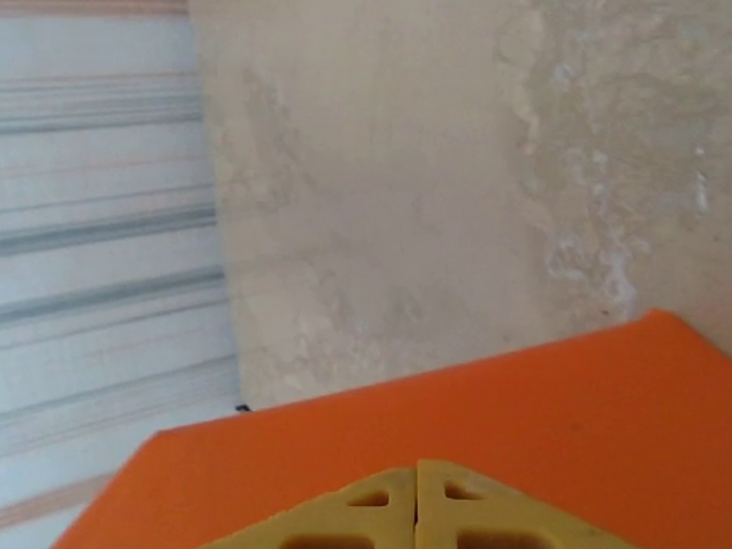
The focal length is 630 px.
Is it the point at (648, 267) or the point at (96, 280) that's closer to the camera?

point at (648, 267)

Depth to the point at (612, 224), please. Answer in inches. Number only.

7.7

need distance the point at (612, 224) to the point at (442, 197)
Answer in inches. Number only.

3.9

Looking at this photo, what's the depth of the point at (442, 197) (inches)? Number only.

11.1

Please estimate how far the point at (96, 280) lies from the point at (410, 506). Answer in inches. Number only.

26.5

